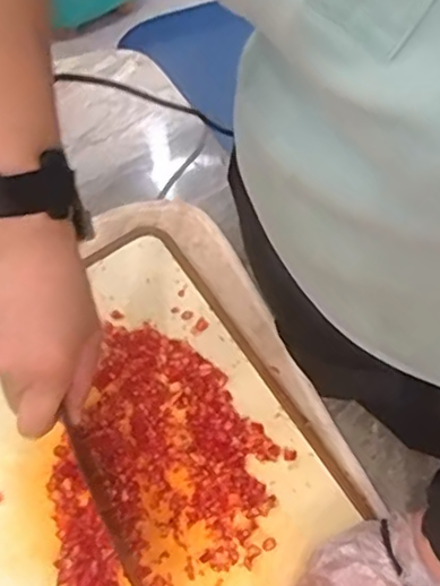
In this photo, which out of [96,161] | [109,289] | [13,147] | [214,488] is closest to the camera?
[13,147]

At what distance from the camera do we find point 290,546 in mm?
431

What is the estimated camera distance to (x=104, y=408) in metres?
0.470

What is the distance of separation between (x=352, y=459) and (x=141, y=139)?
0.314 meters

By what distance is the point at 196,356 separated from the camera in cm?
48.5

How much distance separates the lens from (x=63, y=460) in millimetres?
451

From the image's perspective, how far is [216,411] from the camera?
464 millimetres

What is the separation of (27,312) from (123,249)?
159 mm

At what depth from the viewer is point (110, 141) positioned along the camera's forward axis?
585mm

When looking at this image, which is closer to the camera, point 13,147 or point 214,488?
point 13,147

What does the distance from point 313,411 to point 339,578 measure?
0.439 feet

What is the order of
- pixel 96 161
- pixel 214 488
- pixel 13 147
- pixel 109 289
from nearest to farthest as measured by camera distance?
pixel 13 147 → pixel 214 488 → pixel 109 289 → pixel 96 161

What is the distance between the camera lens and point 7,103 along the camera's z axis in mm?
341

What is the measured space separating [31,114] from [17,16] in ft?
0.141

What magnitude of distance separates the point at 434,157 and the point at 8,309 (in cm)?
26.9

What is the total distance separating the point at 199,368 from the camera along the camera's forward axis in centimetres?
48.1

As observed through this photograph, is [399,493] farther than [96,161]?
No

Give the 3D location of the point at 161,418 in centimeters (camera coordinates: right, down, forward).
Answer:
(-4.1, 9.1, 46.7)

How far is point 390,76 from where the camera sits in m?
0.175

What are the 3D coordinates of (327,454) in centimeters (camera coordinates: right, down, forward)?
(7.8, 11.8, 46.5)

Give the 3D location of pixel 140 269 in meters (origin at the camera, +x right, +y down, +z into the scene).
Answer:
(-0.059, -0.014, 0.518)

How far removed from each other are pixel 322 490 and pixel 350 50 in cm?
33.5

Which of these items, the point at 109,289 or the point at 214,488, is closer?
the point at 214,488
